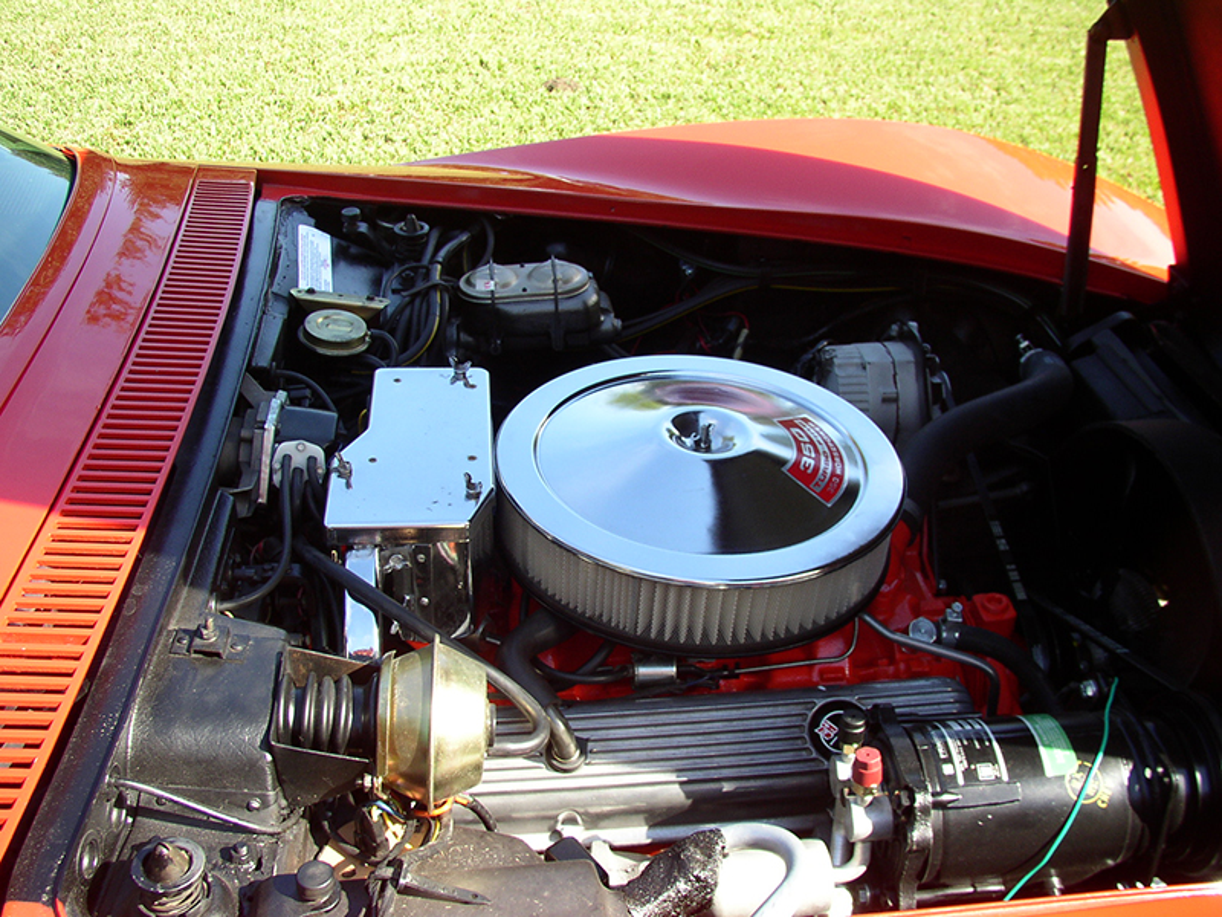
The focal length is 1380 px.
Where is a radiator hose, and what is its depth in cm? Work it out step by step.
Position in the image: (981, 427)
Endpoints: (905, 500), (1065, 364)
Apparent size = sqrt((1065 - 905)^2 + (500 - 364)^2) = 210 px
Real size ≈ 21.1 cm
Depth = focal length * real size / apparent size = 1380 * 21.1 / 210 = 138.7 cm
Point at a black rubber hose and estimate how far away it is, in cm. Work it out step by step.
Position in the image: (428, 633)
Endpoints: (297, 538), (575, 740)
Apparent size = sqrt((575 - 297)^2 + (740 - 538)^2) = 344 px
Real size ≈ 26.9 cm
Depth = focal length * real size / apparent size = 1380 * 26.9 / 344 = 107.9 cm
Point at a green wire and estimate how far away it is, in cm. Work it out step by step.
Position in the image: (1076, 801)
Endpoints: (1007, 900), (1118, 682)
Apparent size = sqrt((1118 - 1007)^2 + (900 - 682)^2) = 245 px
Real size ≈ 19.3 cm
Depth = focal length * real size / apparent size = 1380 * 19.3 / 245 = 108.7 cm
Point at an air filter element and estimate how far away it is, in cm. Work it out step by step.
Position in the image: (695, 503)
Endpoints: (500, 479), (891, 524)
Apparent size = sqrt((891 - 500)^2 + (524 - 479)^2) = 394 px
Real size ≈ 33.9 cm
Depth = focal length * real size / apparent size = 1380 * 33.9 / 394 = 118.7 cm
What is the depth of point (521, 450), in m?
1.23
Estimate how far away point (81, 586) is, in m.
1.02
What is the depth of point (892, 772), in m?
1.08
